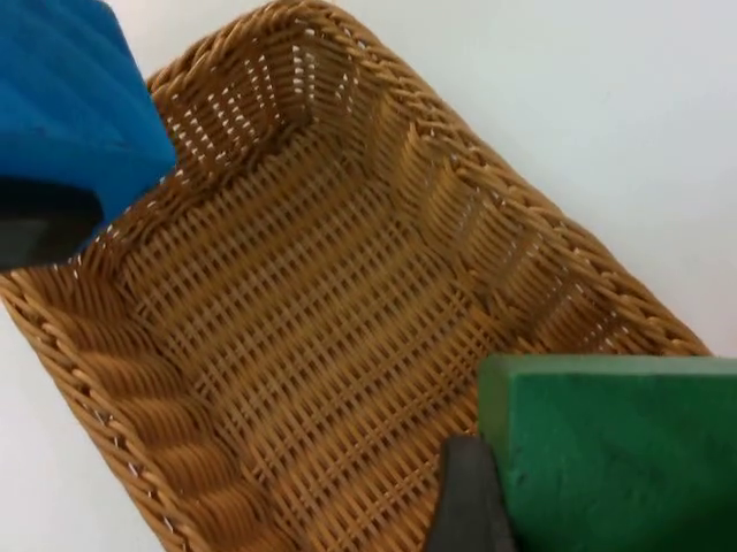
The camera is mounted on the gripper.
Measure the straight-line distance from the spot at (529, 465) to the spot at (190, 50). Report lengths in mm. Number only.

284

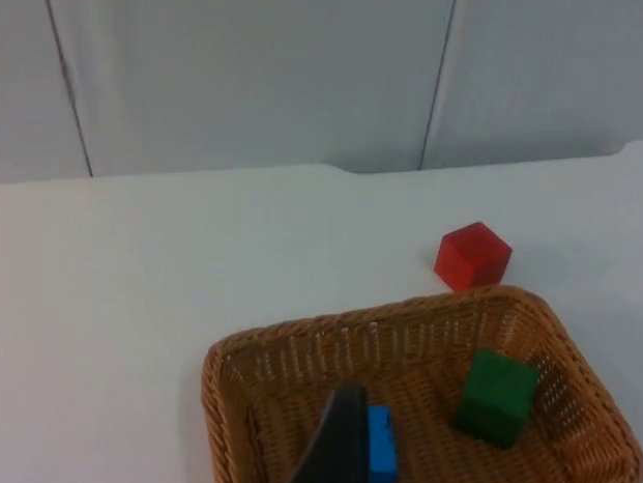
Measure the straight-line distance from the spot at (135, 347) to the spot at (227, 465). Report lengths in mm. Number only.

180

